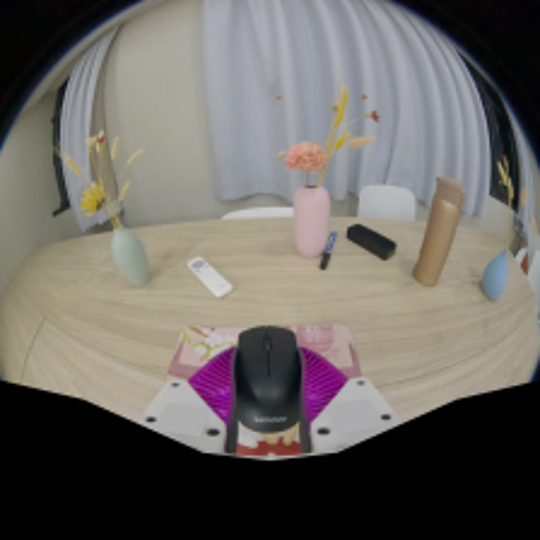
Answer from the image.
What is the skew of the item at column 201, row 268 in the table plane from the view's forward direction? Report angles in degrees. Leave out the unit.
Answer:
38
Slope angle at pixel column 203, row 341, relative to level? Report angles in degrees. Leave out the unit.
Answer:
1
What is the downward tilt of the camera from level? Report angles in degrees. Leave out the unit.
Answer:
37
